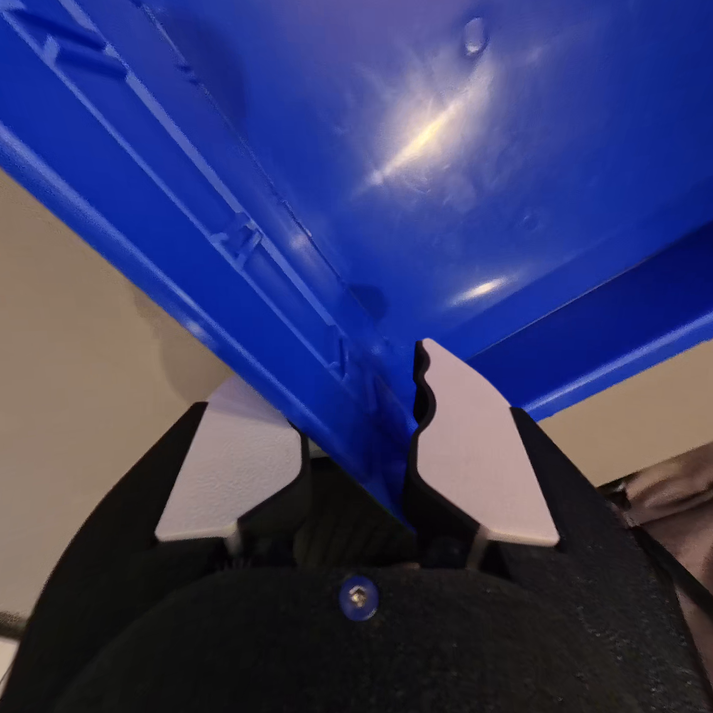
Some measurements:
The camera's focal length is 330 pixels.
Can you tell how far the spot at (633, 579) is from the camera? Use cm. 5.4 cm
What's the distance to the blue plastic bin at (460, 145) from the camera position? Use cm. 14.3 cm
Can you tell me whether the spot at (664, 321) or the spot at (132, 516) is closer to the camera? The spot at (132, 516)
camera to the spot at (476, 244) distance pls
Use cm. 16.7 cm
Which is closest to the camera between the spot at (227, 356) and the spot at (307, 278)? The spot at (227, 356)
